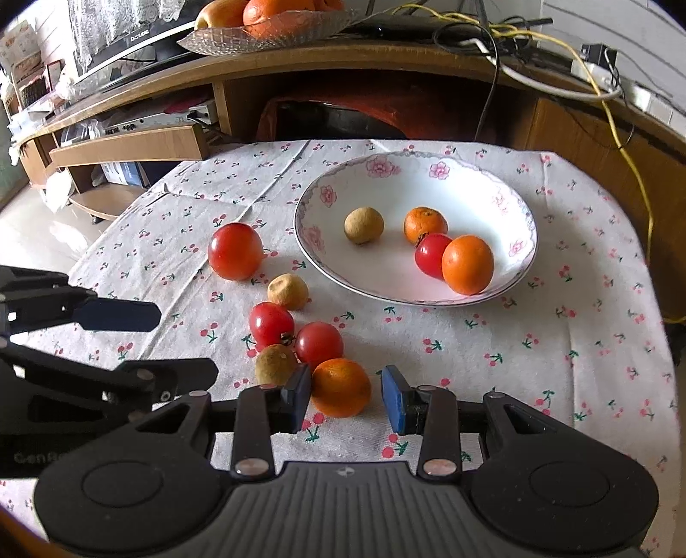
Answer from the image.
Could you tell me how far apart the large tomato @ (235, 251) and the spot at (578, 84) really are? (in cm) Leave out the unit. 38.6
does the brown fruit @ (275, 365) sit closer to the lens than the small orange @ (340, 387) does Nope
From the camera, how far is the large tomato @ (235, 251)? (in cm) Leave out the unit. 21.6
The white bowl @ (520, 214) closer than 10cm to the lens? Nope
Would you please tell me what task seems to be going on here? The round produce seems to be getting picked up from the table and sorted into or out of the bowl.
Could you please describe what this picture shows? A black gripper reaches over a table with a cherry-printed white cloth, where red, orange and tan round items that look like fruit or vegetables lie on the cloth and in a white floral bowl, with a wooden desk and cables behind.
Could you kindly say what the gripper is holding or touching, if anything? The gripper doesn't appear to be holding anything, though its open jaws are around or very near an orange, round fruit.
